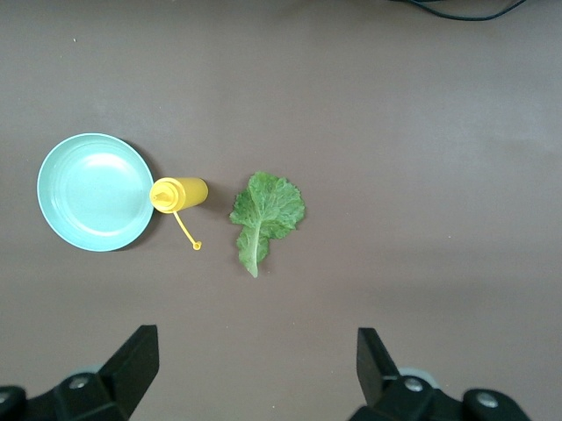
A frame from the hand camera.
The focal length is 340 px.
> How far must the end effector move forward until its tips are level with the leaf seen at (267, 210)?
about 41.1 cm
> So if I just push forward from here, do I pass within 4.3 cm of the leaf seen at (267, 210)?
yes
